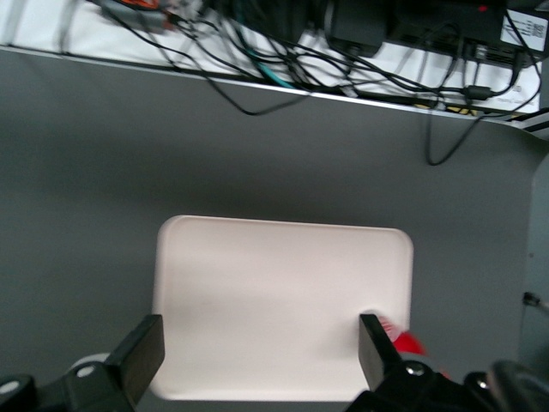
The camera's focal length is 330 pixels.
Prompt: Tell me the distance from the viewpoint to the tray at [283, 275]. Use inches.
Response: About 19 in.

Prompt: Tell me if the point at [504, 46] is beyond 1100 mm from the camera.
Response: Nope.

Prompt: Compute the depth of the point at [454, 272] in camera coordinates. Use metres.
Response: About 0.52 m.

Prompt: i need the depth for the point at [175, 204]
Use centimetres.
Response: About 47 cm.

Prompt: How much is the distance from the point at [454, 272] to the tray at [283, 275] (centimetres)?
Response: About 27 cm.

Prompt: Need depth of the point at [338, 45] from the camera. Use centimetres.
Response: About 52 cm.

